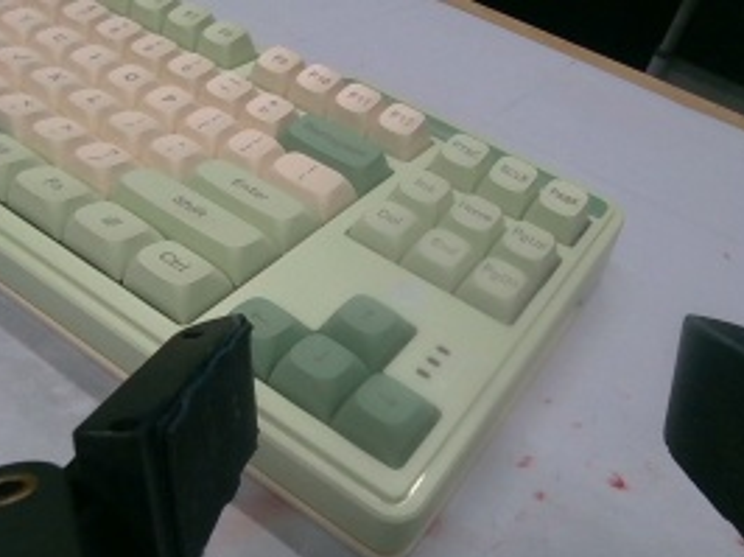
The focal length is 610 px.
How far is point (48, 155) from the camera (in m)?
0.181
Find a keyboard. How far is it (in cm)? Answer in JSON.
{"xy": [169, 174], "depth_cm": 18.5}
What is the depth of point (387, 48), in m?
0.363
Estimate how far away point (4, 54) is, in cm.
20.9
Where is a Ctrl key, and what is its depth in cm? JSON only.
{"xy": [172, 278], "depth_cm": 15.3}
